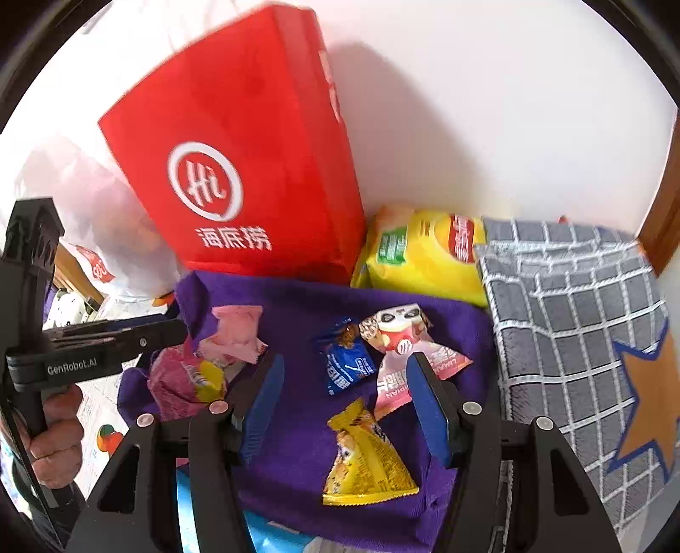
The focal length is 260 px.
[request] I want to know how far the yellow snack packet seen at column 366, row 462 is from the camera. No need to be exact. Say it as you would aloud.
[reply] thirteen centimetres
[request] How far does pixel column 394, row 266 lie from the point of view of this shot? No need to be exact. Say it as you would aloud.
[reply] twenty-five centimetres
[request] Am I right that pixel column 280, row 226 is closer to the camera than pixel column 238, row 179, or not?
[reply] no
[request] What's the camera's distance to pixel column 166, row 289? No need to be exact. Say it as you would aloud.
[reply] thirty-three centimetres
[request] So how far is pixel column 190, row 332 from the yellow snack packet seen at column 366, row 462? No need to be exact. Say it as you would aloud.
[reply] twenty-four centimetres
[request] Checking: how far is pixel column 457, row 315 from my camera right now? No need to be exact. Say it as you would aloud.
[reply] twenty-one centimetres
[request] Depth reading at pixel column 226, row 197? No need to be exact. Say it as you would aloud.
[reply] twenty centimetres
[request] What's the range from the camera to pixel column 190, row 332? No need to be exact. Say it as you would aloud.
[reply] twenty-seven centimetres
